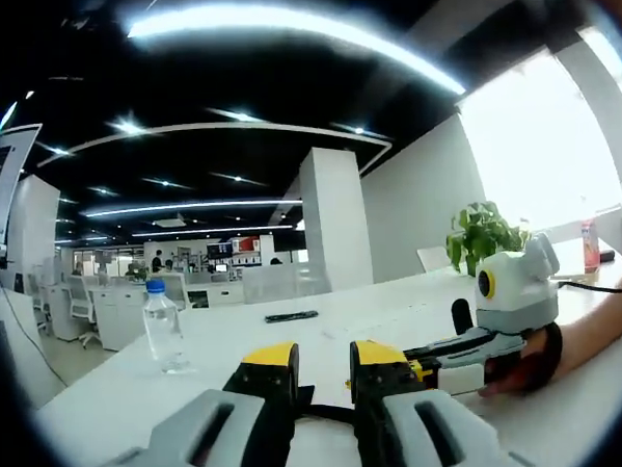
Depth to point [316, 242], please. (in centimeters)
Roughly 305.7 centimeters.
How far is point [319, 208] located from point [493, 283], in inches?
Roughly 111.1 inches.
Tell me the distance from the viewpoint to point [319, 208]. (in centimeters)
Roughly 291.9 centimeters.
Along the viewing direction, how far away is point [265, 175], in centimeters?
Roughly 426.1 centimeters.
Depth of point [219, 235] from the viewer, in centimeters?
Roughly 534.5 centimeters.
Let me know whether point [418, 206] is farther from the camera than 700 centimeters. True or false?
False.
